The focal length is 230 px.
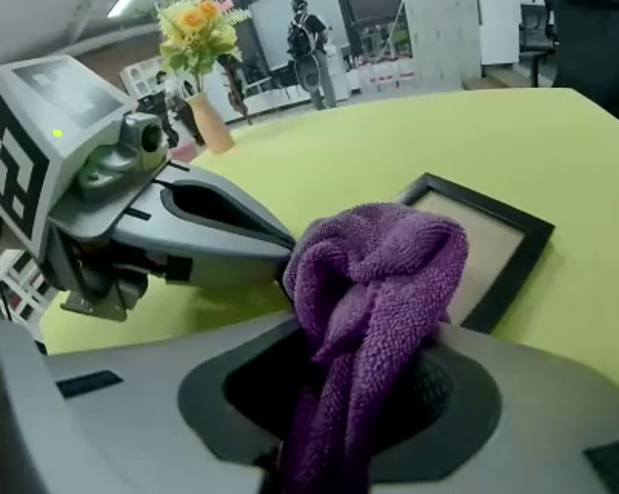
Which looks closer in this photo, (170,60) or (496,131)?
(496,131)

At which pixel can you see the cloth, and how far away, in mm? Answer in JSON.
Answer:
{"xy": [371, 280], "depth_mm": 80}

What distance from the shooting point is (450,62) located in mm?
2000

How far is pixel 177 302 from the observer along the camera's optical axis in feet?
0.679

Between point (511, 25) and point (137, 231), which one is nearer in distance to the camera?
point (137, 231)

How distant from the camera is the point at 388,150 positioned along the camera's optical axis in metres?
0.259

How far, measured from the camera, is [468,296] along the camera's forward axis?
0.377 ft

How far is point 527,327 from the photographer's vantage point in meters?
0.096

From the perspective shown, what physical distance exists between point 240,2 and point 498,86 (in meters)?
4.313

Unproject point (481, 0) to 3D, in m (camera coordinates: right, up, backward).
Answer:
(1.905, 2.743, -1.280)

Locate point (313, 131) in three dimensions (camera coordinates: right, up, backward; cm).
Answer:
(0.3, 20.4, -38.1)

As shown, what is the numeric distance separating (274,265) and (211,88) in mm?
5146

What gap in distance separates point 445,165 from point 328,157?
0.153 metres

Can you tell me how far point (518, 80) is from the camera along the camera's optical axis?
57.30 inches

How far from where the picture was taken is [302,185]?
268 mm

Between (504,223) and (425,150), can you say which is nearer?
(504,223)

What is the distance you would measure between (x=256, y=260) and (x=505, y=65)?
3.689m

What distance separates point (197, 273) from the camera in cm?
12.7
